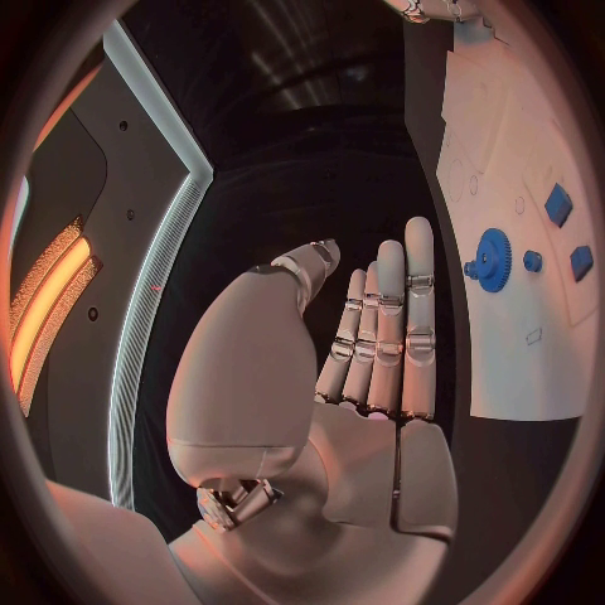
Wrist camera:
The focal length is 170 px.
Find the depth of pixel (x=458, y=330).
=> About 24.0 centimeters from the camera.
